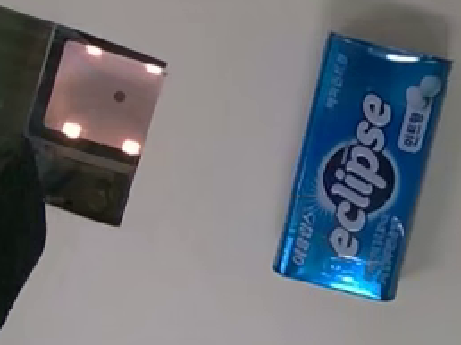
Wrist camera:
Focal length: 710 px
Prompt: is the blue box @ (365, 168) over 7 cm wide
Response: No.

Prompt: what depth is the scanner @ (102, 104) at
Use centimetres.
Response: 23.4 cm.

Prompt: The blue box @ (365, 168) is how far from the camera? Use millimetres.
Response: 208 mm.

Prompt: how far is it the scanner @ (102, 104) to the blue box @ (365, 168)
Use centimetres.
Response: 9.2 cm.

